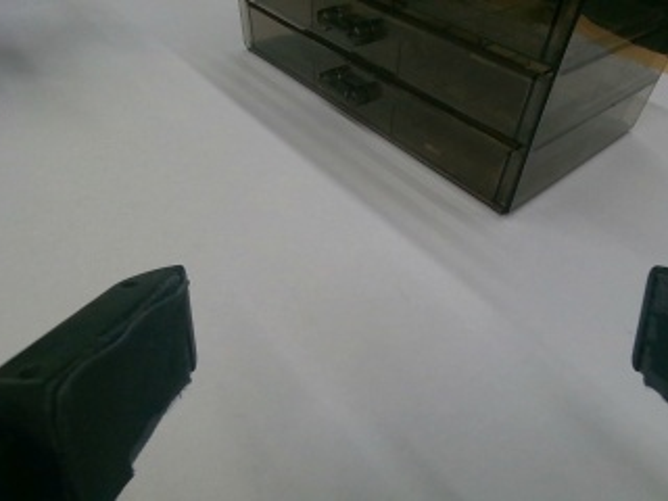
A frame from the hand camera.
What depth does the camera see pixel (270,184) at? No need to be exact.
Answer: About 0.23 m.
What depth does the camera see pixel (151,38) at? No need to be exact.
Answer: About 0.35 m.
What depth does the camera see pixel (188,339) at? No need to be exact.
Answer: About 0.09 m.
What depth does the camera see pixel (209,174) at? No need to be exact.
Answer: About 0.23 m.
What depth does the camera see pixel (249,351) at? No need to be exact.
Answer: About 0.16 m.
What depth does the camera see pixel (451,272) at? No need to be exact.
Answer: About 0.18 m.
